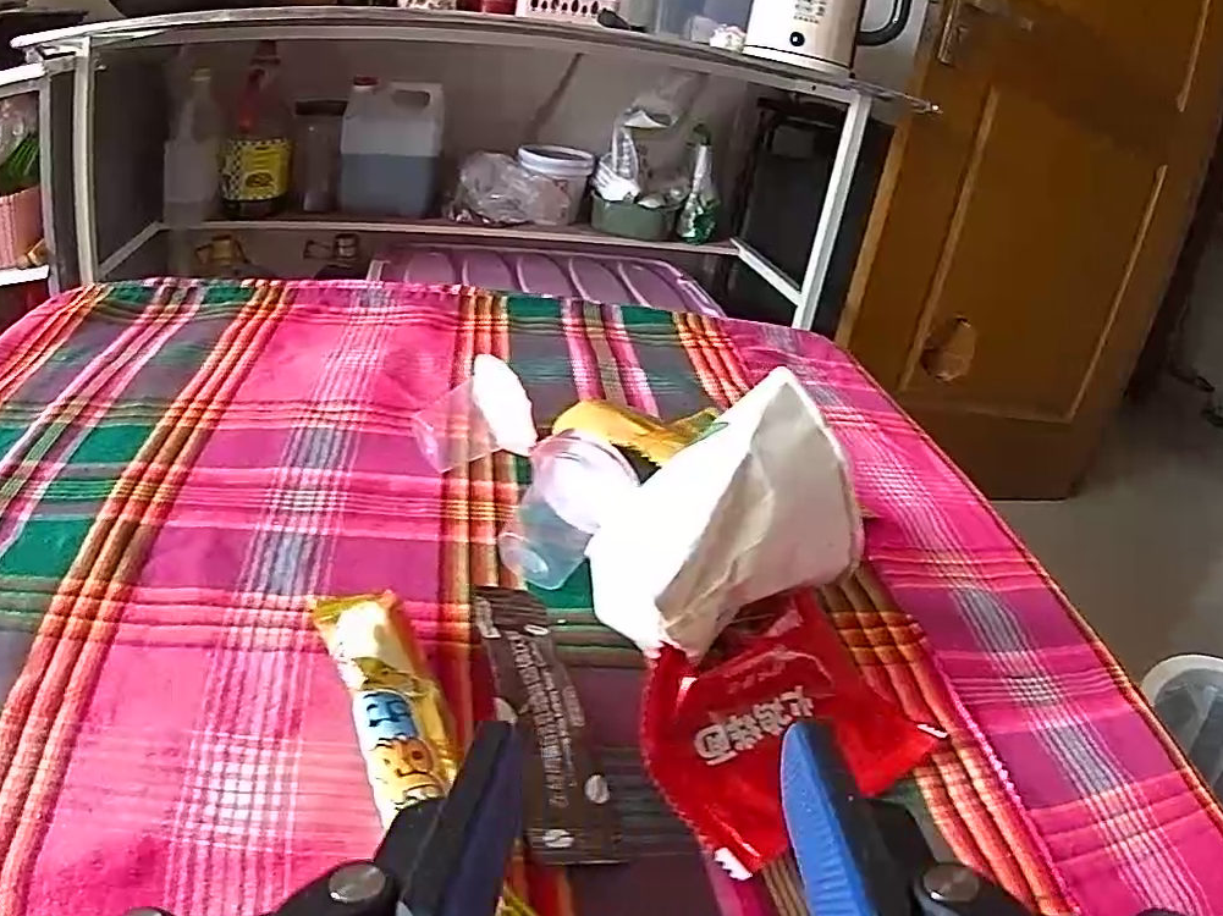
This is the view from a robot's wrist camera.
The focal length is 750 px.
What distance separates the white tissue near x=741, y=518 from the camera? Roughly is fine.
I'd say 22 centimeters.
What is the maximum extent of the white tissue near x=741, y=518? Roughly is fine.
It's 9 centimeters long.
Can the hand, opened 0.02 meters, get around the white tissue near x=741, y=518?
No.
